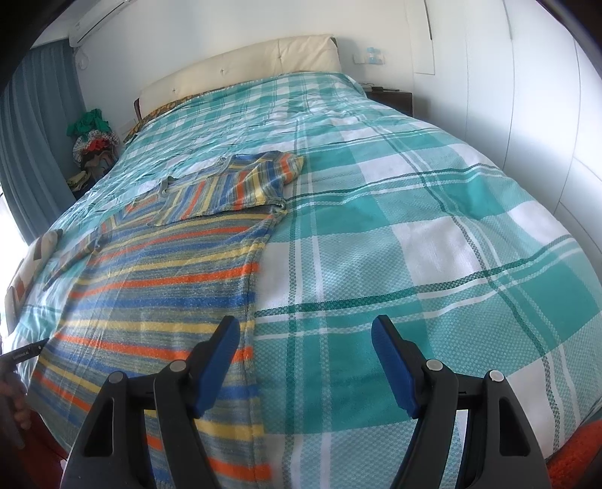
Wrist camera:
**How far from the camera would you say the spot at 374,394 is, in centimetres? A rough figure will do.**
12 centimetres from the camera.

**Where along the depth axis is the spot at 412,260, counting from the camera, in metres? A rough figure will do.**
Approximately 0.18 metres.

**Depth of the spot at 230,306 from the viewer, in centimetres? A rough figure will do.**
Its depth is about 18 centimetres.

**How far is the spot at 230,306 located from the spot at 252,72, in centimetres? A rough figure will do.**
Roughly 170 centimetres.

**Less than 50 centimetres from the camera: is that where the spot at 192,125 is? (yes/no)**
No.

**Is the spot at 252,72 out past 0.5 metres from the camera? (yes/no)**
Yes.

